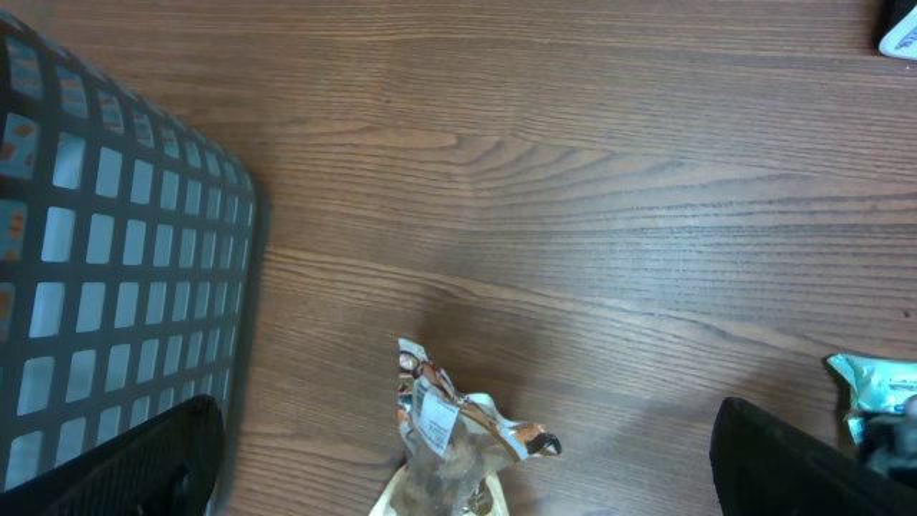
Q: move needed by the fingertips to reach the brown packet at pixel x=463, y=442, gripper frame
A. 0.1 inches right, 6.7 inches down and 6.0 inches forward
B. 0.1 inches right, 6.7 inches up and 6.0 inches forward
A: A
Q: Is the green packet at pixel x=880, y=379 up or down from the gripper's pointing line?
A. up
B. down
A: B
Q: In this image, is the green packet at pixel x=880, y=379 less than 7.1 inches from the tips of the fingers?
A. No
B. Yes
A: A
